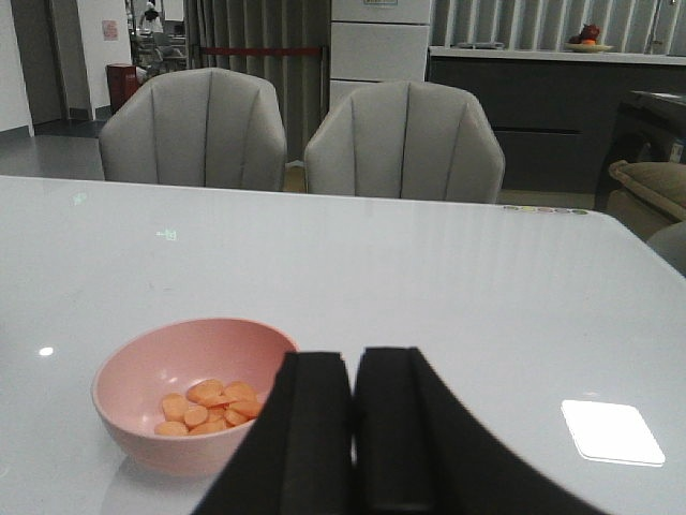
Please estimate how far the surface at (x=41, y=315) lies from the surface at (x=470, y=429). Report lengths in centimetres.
54.4
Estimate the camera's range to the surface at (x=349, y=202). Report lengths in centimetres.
87.9
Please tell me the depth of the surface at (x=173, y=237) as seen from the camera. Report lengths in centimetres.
72.1
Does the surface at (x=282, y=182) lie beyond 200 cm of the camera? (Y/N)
N
